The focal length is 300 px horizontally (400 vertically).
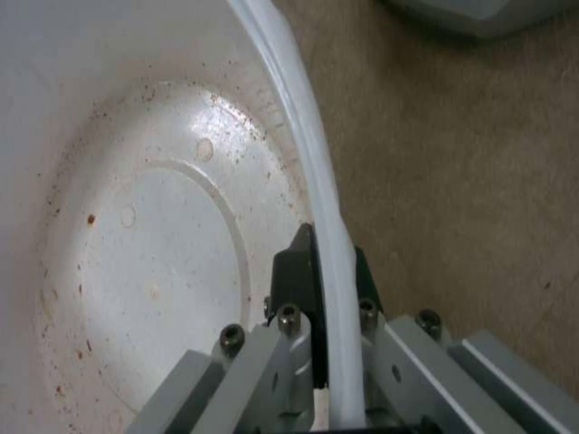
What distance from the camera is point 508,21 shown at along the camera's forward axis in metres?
0.493

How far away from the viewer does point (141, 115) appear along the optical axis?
19.5 centimetres

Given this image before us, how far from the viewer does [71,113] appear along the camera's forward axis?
0.616ft

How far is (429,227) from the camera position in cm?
64.8

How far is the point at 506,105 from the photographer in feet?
1.886

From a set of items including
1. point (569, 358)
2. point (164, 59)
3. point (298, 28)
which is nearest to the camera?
point (164, 59)

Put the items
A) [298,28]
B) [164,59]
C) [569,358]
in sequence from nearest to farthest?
[164,59] → [569,358] → [298,28]

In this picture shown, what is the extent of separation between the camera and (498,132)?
58.4cm

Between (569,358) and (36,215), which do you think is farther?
(569,358)

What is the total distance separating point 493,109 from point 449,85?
9.0 cm

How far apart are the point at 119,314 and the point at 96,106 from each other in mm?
105

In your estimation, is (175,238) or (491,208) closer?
(175,238)

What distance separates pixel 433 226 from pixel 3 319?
679 mm

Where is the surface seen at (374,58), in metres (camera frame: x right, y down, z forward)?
(0.197, -0.275, 0.671)

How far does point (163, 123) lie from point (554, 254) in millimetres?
712

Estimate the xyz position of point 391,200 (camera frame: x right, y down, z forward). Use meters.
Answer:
(0.236, -0.030, 0.674)

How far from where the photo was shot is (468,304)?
2.065 ft

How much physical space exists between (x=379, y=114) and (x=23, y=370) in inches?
26.20

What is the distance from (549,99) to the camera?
1.799 ft

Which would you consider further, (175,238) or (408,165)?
(408,165)

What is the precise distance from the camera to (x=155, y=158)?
0.647 feet

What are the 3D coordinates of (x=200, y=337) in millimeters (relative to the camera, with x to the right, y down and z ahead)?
(-57, 58, 189)

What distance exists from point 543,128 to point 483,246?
0.199 meters
